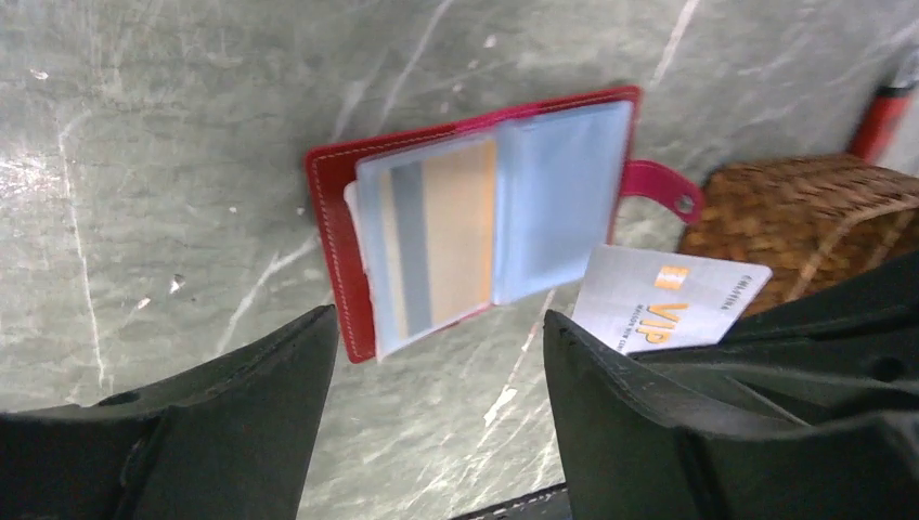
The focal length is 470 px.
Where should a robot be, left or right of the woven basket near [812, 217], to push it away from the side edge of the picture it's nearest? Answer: Right.
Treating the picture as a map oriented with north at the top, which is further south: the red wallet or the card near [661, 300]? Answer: The card.
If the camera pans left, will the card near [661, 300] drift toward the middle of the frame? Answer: No.
